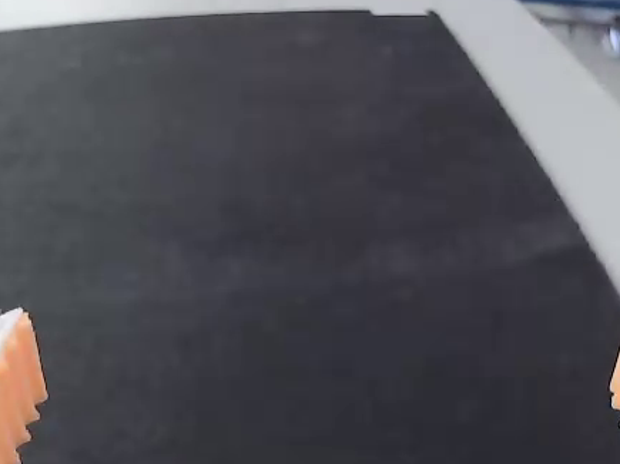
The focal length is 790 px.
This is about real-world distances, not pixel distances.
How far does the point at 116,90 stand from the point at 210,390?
1.303ft

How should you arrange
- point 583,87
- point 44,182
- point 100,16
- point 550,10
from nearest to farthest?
point 44,182
point 583,87
point 100,16
point 550,10

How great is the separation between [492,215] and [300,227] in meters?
0.128

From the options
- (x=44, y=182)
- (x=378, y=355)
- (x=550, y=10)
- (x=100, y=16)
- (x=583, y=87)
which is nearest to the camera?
(x=378, y=355)

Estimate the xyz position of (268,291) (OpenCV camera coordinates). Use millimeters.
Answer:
(-23, 33, 440)

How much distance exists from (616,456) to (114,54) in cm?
62.8

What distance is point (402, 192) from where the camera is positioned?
0.533 metres

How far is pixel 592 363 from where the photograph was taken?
38.5 cm

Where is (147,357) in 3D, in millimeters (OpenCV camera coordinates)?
(-83, 65, 391)

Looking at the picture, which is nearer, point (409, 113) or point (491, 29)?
point (409, 113)

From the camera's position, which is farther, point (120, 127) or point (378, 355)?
point (120, 127)

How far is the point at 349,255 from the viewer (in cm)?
47.0

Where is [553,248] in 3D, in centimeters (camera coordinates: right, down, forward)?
(15.4, 1.1, 47.7)

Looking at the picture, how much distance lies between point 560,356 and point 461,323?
2.30 inches

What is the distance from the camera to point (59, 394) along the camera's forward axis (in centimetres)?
36.5

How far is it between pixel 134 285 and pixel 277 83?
1.015 ft

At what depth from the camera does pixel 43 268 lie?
1.490 feet

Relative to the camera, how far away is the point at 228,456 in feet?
1.103

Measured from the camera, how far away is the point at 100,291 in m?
0.436

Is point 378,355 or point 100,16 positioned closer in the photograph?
point 378,355

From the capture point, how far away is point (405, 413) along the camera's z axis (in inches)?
14.14

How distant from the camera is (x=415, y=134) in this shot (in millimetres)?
609

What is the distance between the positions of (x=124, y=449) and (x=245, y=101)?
1.271ft
